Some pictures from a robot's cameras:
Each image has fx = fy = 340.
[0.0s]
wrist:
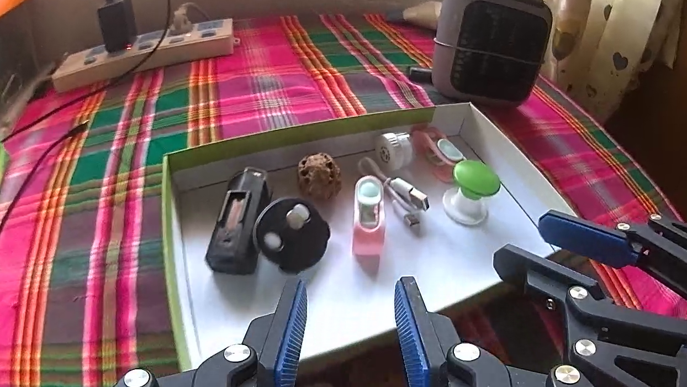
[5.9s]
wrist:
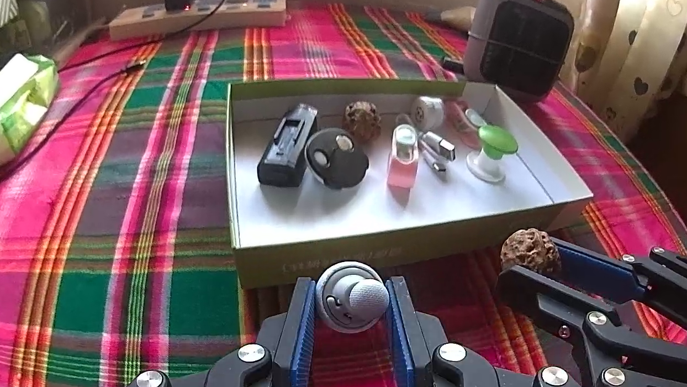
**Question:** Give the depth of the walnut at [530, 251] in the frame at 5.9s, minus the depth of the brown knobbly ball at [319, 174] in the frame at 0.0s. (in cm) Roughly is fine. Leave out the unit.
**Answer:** -8

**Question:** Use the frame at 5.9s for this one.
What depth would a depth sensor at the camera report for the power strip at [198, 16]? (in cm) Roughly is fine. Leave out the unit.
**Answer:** 37

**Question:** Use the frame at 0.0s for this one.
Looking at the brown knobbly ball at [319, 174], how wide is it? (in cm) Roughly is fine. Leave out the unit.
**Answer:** 3

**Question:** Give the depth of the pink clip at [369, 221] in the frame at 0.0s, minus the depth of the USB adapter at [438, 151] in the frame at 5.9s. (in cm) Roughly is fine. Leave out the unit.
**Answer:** -5

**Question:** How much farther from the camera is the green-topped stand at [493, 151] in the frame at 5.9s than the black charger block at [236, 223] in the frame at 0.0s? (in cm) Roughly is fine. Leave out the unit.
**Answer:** 5

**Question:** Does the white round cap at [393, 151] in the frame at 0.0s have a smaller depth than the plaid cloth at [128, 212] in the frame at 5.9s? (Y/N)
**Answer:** N.

